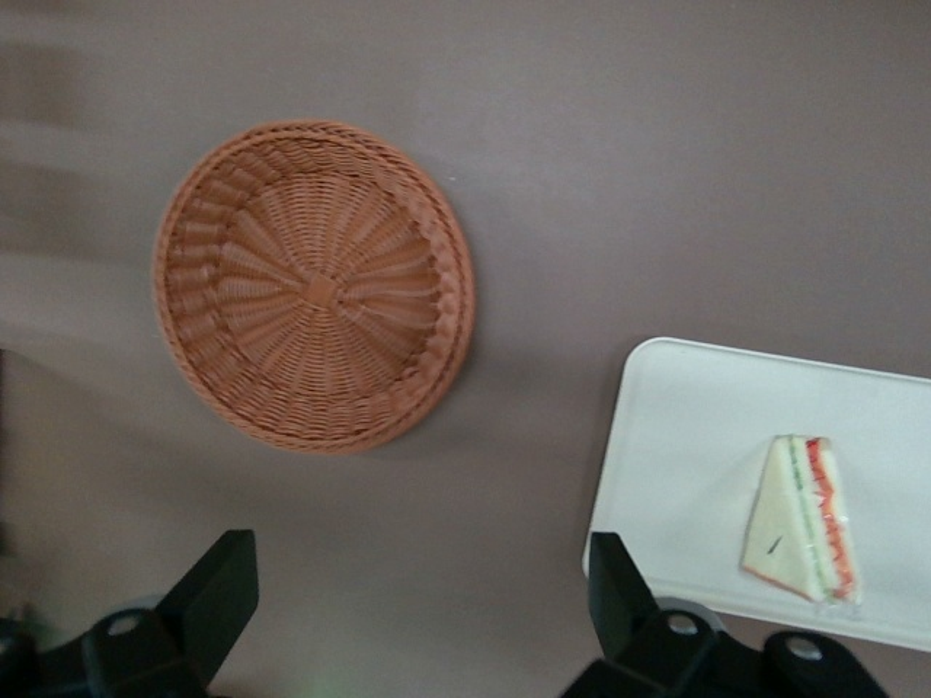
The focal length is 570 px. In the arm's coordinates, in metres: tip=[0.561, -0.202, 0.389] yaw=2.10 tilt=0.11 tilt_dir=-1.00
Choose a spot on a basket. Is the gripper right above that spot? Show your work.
Basket: pixel (314, 287)
Spot straight below the gripper: (497, 343)
Error right in the image ≈ -0.172 m
Error up in the image ≈ 0.054 m
Image right, in the arm's axes = (cos(yaw), sin(yaw)) = (cos(2.10), sin(2.10)) = (-0.505, 0.863)
Image up, in the arm's axes = (-sin(yaw), cos(yaw)) = (-0.863, -0.505)
Move = error right · image right + error up · image up = -0.172 · (-0.505, 0.863) + 0.054 · (-0.863, -0.505) = (0.040, -0.176) m
New position = tip + move = (0.561, -0.202) + (0.040, -0.176) = (0.601, -0.378) m
Length of the move = √(0.040² + (-0.176)²) = 0.180 m
Lined up (within 0.02 m)? 0.180 ≥ 0.02, so no
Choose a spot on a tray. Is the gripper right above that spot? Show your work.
Tray: pixel (700, 413)
Spot straight below the gripper: (497, 343)
Error right in the image ≈ 0.192 m
Error up in the image ≈ -0.066 m
Image right, in the arm's axes = (cos(yaw), sin(yaw)) = (cos(2.10), sin(2.10)) = (-0.505, 0.863)
Image up, in the arm's axes = (-sin(yaw), cos(yaw)) = (-0.863, -0.505)
Move = error right · image right + error up · image up = 0.192 · (-0.505, 0.863) + (-0.066) · (-0.863, -0.505) = (-0.040, 0.199) m
New position = tip + move = (0.561, -0.202) + (-0.040, 0.199) = (0.521, -0.003) m
Length of the move = √((-0.040)² + 0.199²) = 0.203 m
Lined up (within 0.02 m)? 0.203 ≥ 0.02, so no
